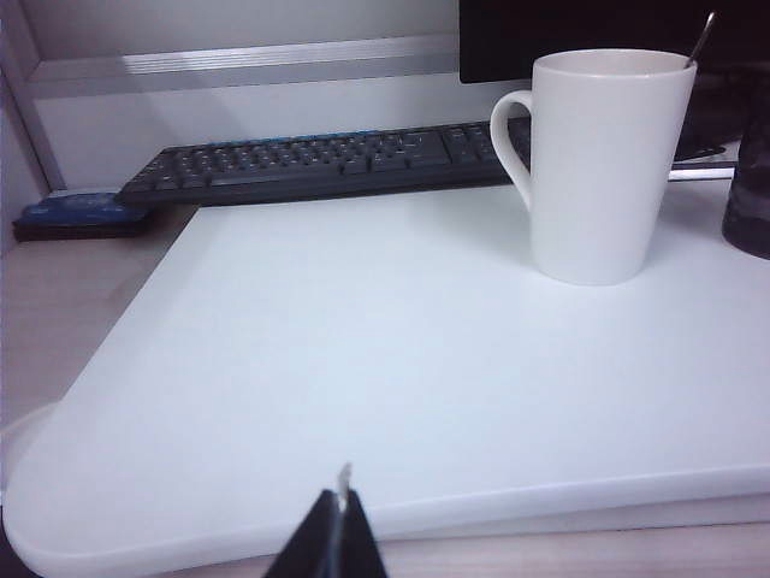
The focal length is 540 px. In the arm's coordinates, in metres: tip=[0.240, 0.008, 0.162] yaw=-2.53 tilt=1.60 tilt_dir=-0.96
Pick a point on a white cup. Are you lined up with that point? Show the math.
White cup: at (602, 169)
Spot straight below the gripper: below the image
Error right in the image: about 0.120 m
Error up in the image: about 0.226 m
Image right, in the arm's axes = (cos(yaw), sin(yaw)) = (cos(-2.53), sin(-2.53)) = (-0.819, -0.574)
Image up, in the arm's axes = (-sin(yaw), cos(yaw)) = (0.574, -0.819)
Move = error right * image right + error up * image up = 0.120 * (-0.819, -0.574) + 0.226 * (0.574, -0.819) = (0.031, -0.254) m
Target = tip + move = (0.240, 0.008) + (0.031, -0.254) = (0.271, -0.246) m
Length of the move = sqrt(0.031^2 + (-0.254)^2) = 0.256 m
Lined up (within 0.02 m)? 0.256 >= 0.02, so no
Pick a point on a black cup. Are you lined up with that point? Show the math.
Black cup: at (748, 181)
Spot straight below the gripper: below the image
Error right in the image: about 0.230 m
Error up in the image: about 0.274 m
Image right, in the arm's axes = (cos(yaw), sin(yaw)) = (cos(-2.53), sin(-2.53)) = (-0.819, -0.574)
Image up, in the arm's axes = (-sin(yaw), cos(yaw)) = (0.574, -0.819)
Move = error right * image right + error up * image up = 0.230 * (-0.819, -0.574) + 0.274 * (0.574, -0.819) = (-0.031, -0.356) m
Target = tip + move = (0.240, 0.008) + (-0.031, -0.356) = (0.209, -0.348) m
Length of the move = sqrt((-0.031)^2 + (-0.356)^2) = 0.357 m
Lined up (within 0.02 m)? 0.357 >= 0.02, so no
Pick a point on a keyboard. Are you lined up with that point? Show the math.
Keyboard: at (326, 163)
Spot straight below the gripper: below the image
Error right in the image: about -0.058 m
Error up in the image: about 0.429 m
Image right, in the arm's axes = (cos(yaw), sin(yaw)) = (cos(-2.53), sin(-2.53)) = (-0.819, -0.574)
Image up, in the arm's axes = (-sin(yaw), cos(yaw)) = (0.574, -0.819)
Move = error right * image right + error up * image up = -0.058 * (-0.819, -0.574) + 0.429 * (0.574, -0.819) = (0.294, -0.318) m
Target = tip + move = (0.240, 0.008) + (0.294, -0.318) = (0.534, -0.310) m
Length of the move = sqrt(0.294^2 + (-0.318)^2) = 0.433 m
Lined up (within 0.02 m)? 0.433 >= 0.02, so no
